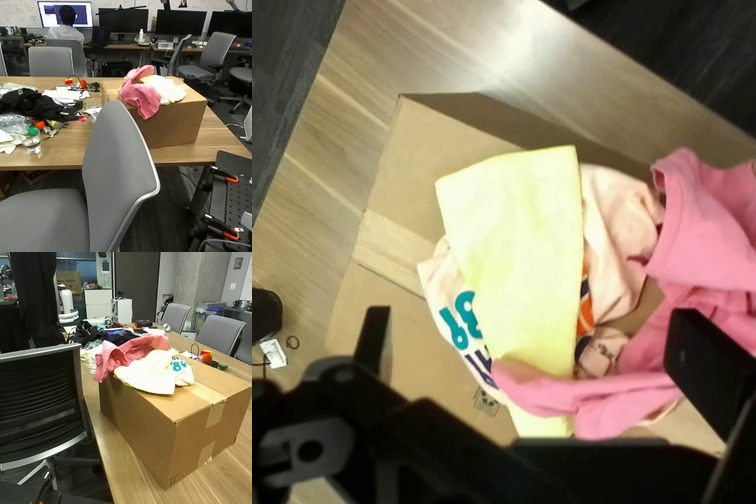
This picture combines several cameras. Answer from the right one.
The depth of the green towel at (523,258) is 48.9 cm.
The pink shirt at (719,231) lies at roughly 40.9 cm from the camera.
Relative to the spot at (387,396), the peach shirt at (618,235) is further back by 37.7 cm.
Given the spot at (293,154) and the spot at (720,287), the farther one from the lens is the spot at (293,154).
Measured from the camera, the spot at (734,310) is 42.9 cm away.
